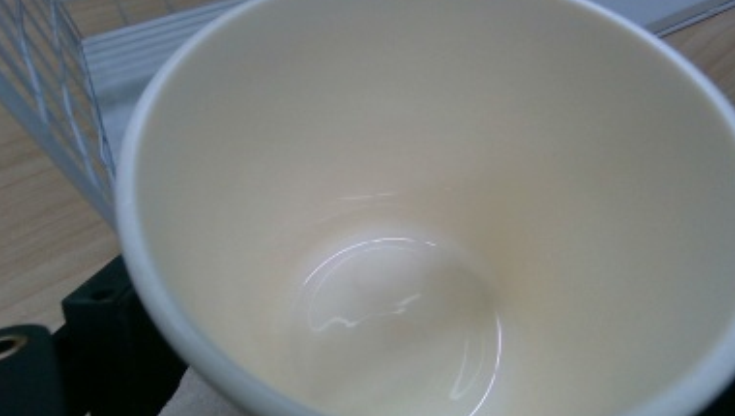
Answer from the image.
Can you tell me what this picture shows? A close-up view looking down into an empty, glossy cream-white cup, with a wire mesh item and a wood-look surface behind it and dark gripper parts at the lower left.
Estimate the distance that separates the cup at pixel (x=434, y=211) and the spot at pixel (x=51, y=20). Use cm. ~21.0 centimeters
how far behind the spot at pixel (x=652, y=165), depth-wise, is the spot at pixel (x=0, y=153)? Use cm. ~11.0 centimeters
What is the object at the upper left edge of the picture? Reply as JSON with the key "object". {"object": "metal wire mesh rack or basket"}
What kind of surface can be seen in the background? A light wood-look surface
